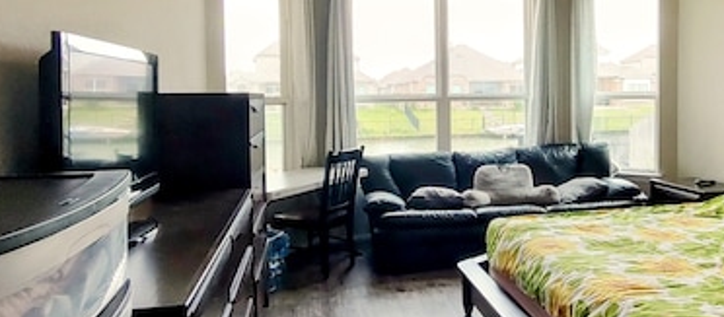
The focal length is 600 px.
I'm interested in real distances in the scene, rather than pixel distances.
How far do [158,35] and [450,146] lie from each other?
309 cm

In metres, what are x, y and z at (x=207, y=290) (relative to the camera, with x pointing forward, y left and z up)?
(1.59, 0.37, -0.32)

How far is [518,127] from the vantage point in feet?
18.5

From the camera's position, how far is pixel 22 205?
1.09 m

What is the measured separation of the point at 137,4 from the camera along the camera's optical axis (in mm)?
2863

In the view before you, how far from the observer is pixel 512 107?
5.63 metres

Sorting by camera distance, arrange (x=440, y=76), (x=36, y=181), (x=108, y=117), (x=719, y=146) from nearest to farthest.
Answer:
(x=36, y=181) < (x=108, y=117) < (x=719, y=146) < (x=440, y=76)

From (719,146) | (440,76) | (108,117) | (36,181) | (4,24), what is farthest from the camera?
(440,76)

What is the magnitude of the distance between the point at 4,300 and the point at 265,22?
14.4ft

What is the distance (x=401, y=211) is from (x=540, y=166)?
1465 mm

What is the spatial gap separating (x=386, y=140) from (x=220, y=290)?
3.80 meters

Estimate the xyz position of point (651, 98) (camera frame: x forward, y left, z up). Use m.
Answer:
(5.20, -2.66, 0.55)

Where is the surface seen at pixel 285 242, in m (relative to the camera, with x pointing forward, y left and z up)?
(4.35, 0.51, -0.57)

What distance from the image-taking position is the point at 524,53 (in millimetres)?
5554

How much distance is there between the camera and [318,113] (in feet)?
17.4

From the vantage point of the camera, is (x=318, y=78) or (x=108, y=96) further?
(x=318, y=78)

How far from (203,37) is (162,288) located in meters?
3.27

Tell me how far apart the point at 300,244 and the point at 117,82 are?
3206 millimetres

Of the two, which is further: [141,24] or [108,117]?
[141,24]

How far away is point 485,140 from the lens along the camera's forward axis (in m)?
5.67

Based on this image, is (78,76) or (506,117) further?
(506,117)

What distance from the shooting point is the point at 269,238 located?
13.9 ft

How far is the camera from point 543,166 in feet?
16.9
